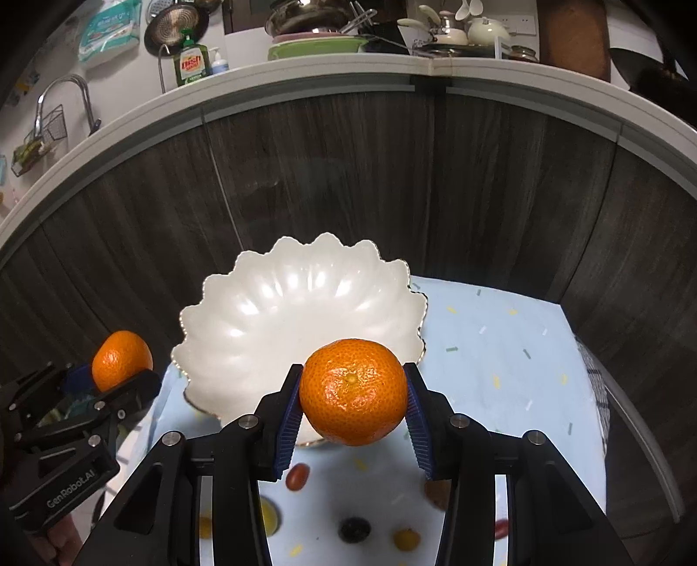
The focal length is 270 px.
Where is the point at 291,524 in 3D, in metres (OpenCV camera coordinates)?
(-0.055, 0.206, 0.178)

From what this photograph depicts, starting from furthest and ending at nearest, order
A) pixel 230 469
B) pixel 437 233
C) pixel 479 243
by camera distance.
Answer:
1. pixel 437 233
2. pixel 479 243
3. pixel 230 469

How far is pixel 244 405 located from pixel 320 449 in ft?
0.304

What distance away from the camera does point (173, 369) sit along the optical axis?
29.2cm

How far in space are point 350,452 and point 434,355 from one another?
14.5cm

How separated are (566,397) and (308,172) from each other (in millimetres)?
528

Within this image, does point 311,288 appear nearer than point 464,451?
No

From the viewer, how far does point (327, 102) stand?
0.369 meters

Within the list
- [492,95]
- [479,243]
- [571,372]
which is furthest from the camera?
[479,243]

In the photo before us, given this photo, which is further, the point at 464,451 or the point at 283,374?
the point at 283,374

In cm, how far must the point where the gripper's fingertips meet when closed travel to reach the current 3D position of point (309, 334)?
20.6

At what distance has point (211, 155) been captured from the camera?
34.8 cm

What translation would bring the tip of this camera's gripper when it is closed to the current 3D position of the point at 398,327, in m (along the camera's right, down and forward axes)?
(0.051, -0.007, 0.166)

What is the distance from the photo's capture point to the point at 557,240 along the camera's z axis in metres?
0.320

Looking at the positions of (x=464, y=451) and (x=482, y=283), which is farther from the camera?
(x=482, y=283)

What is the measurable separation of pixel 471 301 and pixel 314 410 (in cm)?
32.2

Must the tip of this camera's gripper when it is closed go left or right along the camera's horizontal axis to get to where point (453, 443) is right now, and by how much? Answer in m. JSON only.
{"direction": "right", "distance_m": 0.028}

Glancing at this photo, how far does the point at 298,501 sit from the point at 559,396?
304 millimetres

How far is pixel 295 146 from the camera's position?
0.404 m

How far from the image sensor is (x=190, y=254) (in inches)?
17.29

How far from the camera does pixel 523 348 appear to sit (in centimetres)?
28.6

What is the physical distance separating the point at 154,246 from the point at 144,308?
0.154 metres

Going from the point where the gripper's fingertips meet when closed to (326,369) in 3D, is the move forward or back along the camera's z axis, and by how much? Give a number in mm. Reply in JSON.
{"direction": "back", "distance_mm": 36}

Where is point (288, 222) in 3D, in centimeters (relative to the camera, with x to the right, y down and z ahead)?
(-12.3, -15.0, 49.5)

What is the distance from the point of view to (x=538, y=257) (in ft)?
1.210

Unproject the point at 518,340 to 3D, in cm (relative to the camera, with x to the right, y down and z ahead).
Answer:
(21.4, 5.2, 29.5)

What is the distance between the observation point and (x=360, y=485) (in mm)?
206
